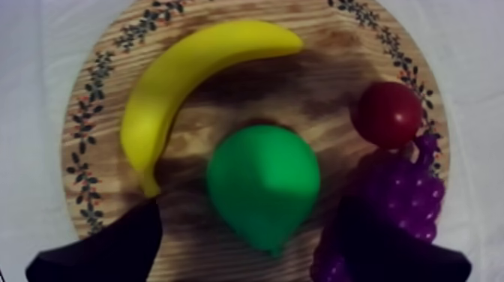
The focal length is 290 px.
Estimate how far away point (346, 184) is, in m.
0.212
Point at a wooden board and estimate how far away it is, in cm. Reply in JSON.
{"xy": [292, 91], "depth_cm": 21.1}
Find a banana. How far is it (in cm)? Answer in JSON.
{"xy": [233, 42], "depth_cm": 18.2}
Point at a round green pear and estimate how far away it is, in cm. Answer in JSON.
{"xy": [263, 172], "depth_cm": 15.4}
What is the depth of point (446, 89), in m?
0.228
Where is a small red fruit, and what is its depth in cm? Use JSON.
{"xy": [387, 112], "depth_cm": 17.6}
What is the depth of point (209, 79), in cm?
20.5
